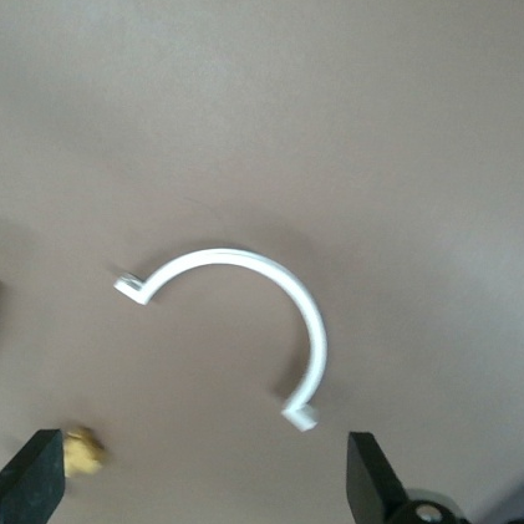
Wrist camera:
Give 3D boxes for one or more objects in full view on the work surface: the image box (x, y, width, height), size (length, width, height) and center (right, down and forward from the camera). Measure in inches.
- white curved plastic part: [115, 249, 212, 182]; [7.7, 3.8, 1.0]; [-0.4, 1.7, 15.4] in

